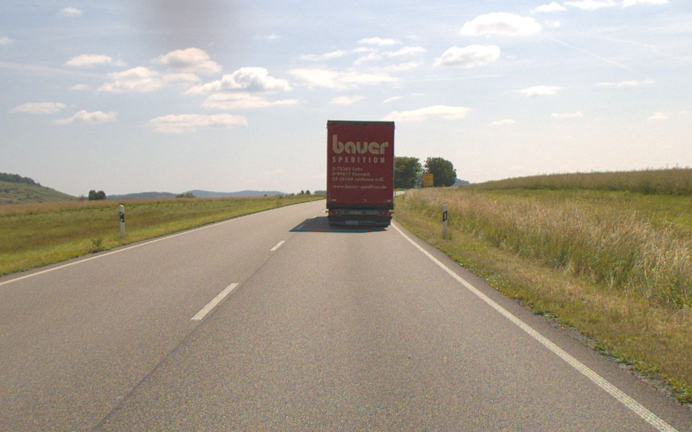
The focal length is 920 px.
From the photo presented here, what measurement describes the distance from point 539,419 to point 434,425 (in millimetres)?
727

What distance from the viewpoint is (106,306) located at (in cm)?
1194

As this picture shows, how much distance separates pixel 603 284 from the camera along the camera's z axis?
49.4 feet

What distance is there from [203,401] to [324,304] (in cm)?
558

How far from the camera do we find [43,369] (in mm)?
7885

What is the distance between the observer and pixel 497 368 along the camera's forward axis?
7.95 meters

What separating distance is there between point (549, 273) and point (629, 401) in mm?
10395

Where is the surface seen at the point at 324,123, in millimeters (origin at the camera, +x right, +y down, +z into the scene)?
(-815, -3282, 34021)

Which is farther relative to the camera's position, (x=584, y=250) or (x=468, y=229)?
(x=468, y=229)

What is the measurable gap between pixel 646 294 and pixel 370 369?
7.01 m

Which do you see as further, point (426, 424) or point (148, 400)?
point (148, 400)

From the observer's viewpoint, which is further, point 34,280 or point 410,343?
point 34,280

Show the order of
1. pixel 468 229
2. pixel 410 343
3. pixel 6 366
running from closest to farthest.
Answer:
pixel 6 366 < pixel 410 343 < pixel 468 229

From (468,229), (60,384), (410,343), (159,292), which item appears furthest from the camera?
(468,229)

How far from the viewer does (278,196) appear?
77.3 meters

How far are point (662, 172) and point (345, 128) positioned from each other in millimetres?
15784

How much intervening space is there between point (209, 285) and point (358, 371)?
7.09 metres

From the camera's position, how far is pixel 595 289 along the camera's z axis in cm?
1421

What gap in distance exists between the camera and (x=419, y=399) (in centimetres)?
677

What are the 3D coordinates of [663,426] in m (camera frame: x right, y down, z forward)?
(2.11, 1.33, 6.11)

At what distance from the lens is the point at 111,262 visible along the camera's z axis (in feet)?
62.9

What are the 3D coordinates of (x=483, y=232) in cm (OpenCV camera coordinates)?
(438, 50, 2921)

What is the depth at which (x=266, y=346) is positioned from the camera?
901 cm
